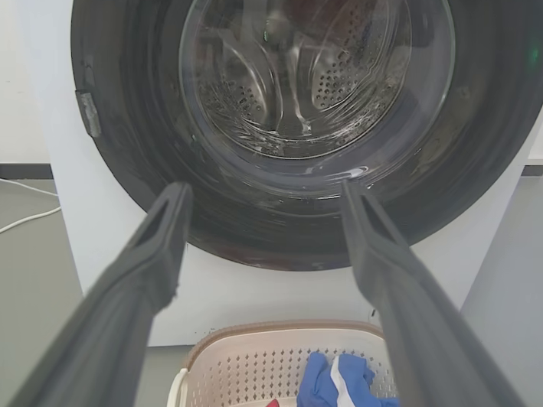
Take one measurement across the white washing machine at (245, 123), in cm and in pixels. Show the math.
Actual size ≈ 55.1 cm
Edges: (44, 123), (534, 123)
Apparent size = 534 − 44 = 490 px
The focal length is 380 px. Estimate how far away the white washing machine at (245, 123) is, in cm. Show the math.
Depth = focal length × actual size / apparent size = 380 × 55.1 / 490 = 42.7 cm
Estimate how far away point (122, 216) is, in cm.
48.0
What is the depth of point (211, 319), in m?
0.590
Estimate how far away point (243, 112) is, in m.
0.472
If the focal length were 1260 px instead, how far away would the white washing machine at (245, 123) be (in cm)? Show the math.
Depth = focal length × actual size / apparent size = 1260 × 55.1 / 490 = 141.7 cm
